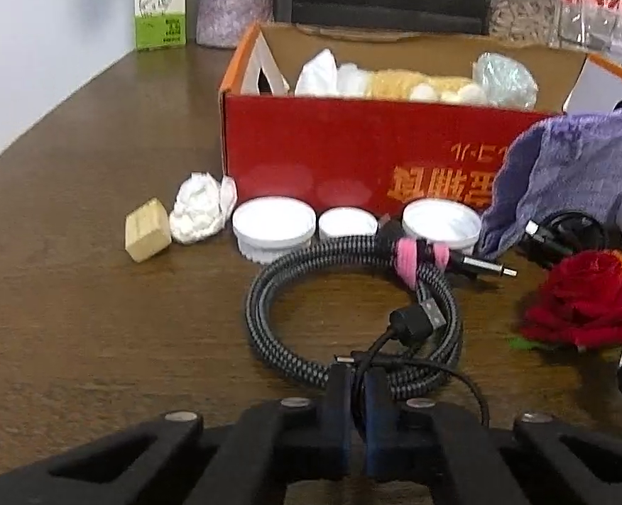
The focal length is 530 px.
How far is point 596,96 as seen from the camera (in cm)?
43.2

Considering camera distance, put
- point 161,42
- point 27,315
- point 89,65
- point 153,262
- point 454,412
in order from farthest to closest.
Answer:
point 89,65 → point 161,42 → point 153,262 → point 27,315 → point 454,412

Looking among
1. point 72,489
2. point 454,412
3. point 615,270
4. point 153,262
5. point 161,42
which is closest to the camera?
point 72,489

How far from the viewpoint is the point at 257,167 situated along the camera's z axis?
10.66 inches

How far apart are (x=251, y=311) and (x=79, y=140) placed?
27.6 cm

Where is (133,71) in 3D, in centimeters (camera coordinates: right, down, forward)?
(-21.4, -21.2, 57.9)

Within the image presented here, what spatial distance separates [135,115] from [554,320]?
1.265ft

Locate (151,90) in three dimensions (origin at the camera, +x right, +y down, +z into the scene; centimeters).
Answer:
(-16.6, -16.5, 51.0)

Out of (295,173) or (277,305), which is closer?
(277,305)

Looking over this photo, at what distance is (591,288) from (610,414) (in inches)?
2.09

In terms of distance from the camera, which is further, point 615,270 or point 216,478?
point 615,270

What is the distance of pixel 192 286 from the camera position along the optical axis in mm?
245

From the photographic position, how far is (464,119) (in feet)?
0.83

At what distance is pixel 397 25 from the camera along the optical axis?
0.65 metres

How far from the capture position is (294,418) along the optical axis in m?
0.10

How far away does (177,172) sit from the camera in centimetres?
34.7

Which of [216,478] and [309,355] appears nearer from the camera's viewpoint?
[216,478]

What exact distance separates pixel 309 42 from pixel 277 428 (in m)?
0.42

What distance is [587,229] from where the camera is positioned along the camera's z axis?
0.27 metres

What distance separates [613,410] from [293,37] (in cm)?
39.2

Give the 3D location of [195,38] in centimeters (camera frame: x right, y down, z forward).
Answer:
(-16.8, -30.1, 69.6)

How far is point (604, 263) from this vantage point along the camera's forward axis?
19.7 cm

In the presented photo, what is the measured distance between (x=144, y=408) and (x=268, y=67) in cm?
31.4
